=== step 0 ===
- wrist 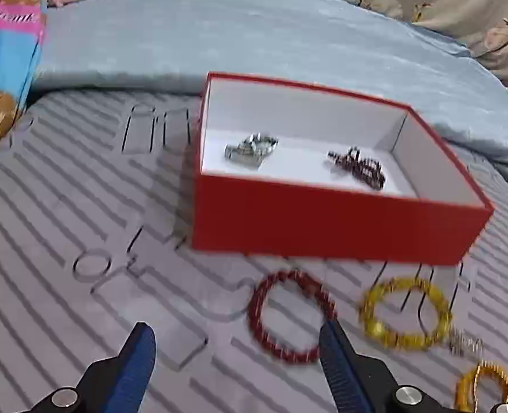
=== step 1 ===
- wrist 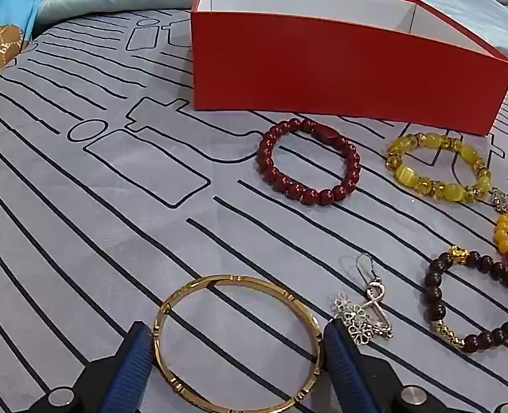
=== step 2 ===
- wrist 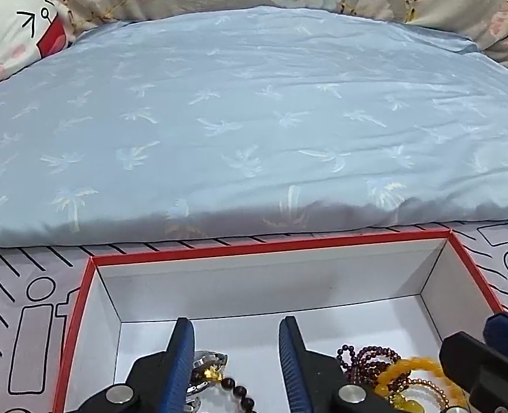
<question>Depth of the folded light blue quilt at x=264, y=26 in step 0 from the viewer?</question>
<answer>roughly 26.1 inches</answer>
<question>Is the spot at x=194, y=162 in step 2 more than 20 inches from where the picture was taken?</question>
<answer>no</answer>
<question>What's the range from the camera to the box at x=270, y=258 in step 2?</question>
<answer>roughly 8.0 inches</answer>
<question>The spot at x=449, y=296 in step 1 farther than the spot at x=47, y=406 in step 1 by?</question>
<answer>roughly 3.2 inches</answer>
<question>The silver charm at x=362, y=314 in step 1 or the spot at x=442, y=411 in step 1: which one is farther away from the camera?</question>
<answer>the silver charm at x=362, y=314 in step 1</answer>
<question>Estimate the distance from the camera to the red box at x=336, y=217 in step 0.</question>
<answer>roughly 8.9 inches</answer>
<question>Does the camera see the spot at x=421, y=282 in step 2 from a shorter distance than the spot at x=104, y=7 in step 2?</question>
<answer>yes</answer>
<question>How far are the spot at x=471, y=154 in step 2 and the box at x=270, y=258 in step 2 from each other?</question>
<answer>roughly 12.4 inches</answer>
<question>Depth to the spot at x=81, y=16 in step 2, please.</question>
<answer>roughly 32.3 inches</answer>
